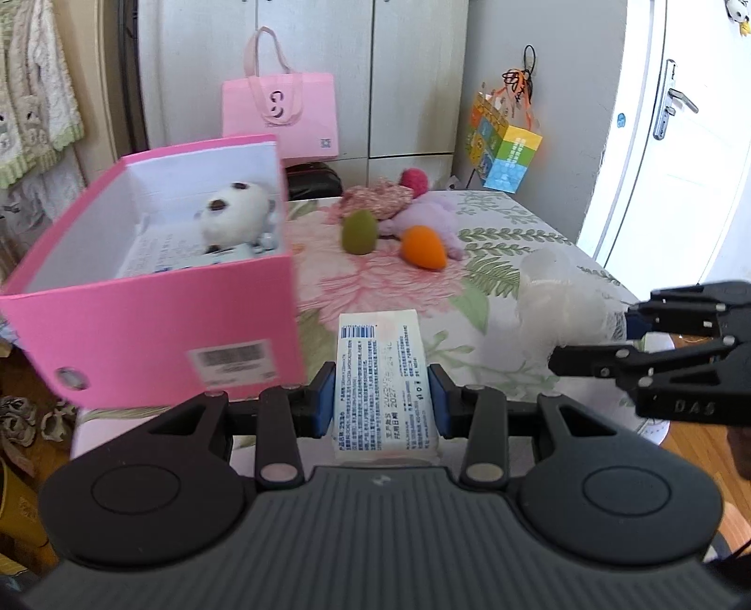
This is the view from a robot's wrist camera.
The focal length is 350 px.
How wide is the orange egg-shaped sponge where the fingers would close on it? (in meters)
0.04m

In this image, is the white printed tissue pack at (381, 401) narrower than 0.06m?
yes

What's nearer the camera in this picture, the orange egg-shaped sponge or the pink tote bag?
the orange egg-shaped sponge

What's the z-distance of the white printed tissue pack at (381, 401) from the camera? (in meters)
0.13m

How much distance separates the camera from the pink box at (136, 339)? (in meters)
0.16m

